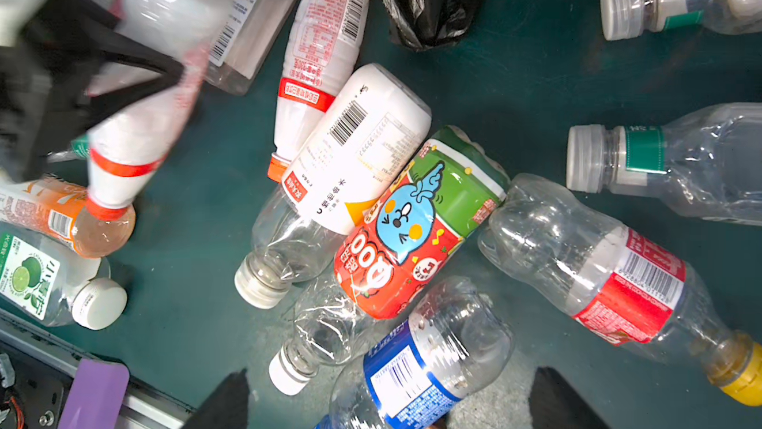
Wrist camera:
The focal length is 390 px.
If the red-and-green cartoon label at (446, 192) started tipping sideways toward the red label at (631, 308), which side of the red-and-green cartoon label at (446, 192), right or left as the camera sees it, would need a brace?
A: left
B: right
B
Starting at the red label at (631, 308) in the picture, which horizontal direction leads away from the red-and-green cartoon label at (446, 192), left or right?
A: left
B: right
B
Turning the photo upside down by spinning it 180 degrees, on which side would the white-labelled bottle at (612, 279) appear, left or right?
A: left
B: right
A
